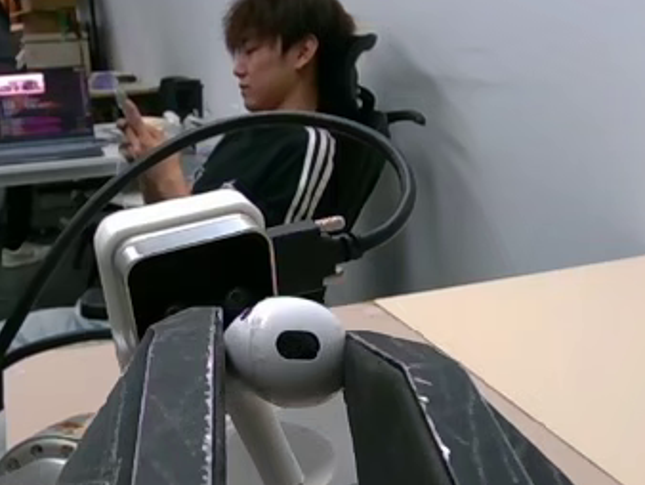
> How far does the camera sit from pixel (439,464)?
6.8 centimetres
> Checking: how far is pixel (342,340) from my camera right now?
10.3 centimetres
> Pixel (342,340) is how far from pixel (369,411)?
1.5 centimetres
> Guess how far pixel (369,411) is from the lens.
8.9 centimetres
> How far are pixel (401,373) and pixel (439,464) from each other?
1.4 centimetres
> depth of pixel (86,480)
6.2 centimetres
